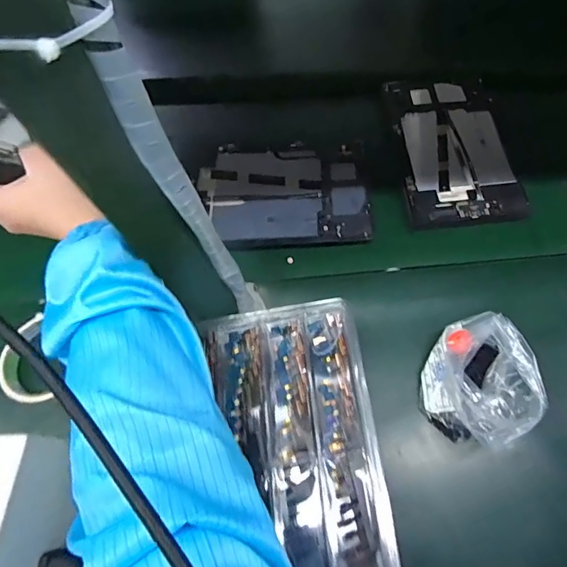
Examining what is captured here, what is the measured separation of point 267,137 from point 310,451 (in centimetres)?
38.2

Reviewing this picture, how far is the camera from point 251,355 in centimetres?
45.8

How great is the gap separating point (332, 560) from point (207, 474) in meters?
0.167

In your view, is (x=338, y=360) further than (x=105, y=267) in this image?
Yes

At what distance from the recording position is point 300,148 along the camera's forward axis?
1.862ft

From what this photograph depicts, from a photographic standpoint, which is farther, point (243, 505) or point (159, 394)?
point (159, 394)

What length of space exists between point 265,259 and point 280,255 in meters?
0.019

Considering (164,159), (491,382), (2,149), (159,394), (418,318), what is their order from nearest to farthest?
(164,159)
(159,394)
(2,149)
(491,382)
(418,318)

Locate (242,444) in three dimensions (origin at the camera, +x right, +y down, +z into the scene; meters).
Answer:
(-0.030, 0.136, 0.423)

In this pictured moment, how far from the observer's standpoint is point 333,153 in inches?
22.13

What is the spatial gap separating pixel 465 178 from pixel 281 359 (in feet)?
1.046

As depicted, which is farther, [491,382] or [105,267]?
[491,382]

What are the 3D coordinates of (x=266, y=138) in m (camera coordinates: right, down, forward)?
(-0.021, -0.196, 0.580)

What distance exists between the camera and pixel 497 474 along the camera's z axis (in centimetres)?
47.3

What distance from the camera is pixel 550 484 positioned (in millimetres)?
453

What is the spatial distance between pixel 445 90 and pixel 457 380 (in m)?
0.413

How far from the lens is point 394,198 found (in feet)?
1.732

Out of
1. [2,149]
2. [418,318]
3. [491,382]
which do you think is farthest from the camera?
[418,318]

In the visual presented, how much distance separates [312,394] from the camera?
0.436m

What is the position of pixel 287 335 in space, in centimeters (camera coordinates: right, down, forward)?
(0.8, 4.9, 46.2)

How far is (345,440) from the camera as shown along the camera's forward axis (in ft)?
1.359

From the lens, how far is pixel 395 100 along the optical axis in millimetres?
586

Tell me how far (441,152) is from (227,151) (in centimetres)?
28.4
